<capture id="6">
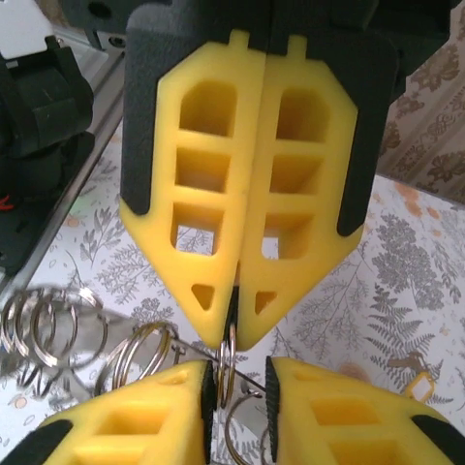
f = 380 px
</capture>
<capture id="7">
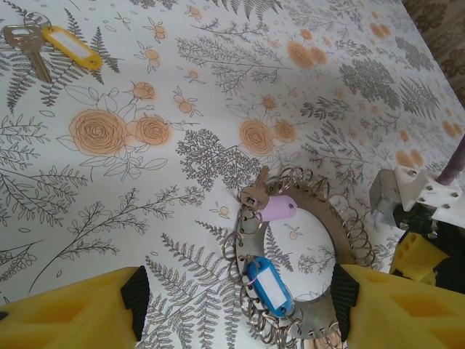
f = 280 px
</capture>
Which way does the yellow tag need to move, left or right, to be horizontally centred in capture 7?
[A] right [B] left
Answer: [A]
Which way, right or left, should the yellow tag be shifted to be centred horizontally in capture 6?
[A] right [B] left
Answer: [B]
